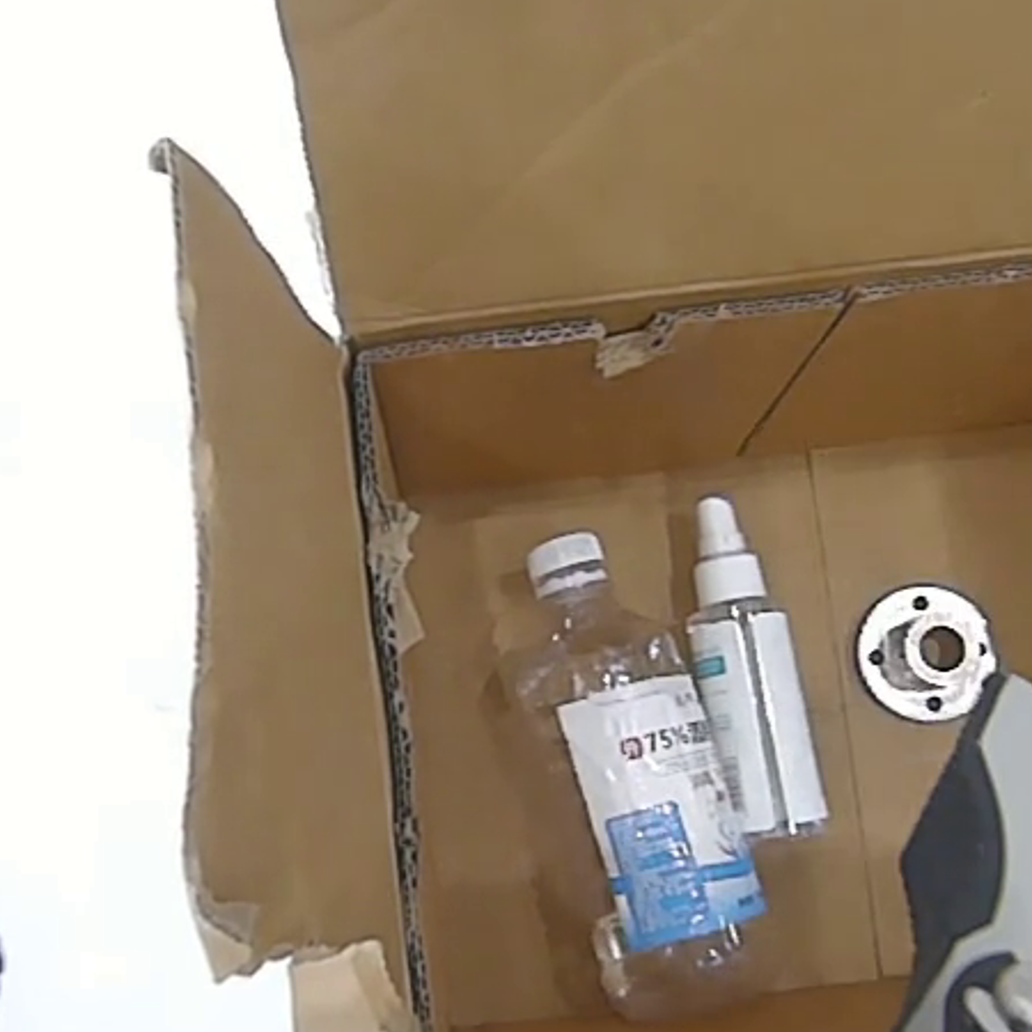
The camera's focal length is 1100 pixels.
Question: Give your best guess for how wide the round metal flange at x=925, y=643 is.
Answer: about 5.5cm

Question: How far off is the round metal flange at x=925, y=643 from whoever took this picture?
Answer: about 45.4cm

